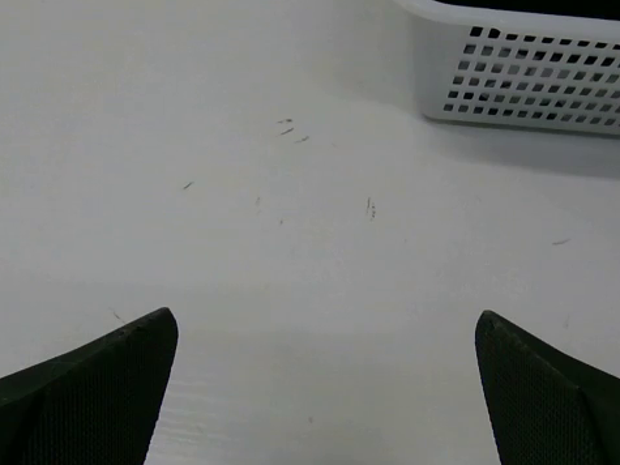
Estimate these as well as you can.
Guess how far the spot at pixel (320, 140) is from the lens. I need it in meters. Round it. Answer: 0.35
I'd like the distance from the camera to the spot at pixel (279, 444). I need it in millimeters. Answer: 233
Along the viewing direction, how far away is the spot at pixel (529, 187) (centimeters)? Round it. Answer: 33
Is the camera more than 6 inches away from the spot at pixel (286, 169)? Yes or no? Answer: Yes
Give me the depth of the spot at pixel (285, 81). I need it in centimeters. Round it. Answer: 39
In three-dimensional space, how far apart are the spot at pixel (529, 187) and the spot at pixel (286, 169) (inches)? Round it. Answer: 6
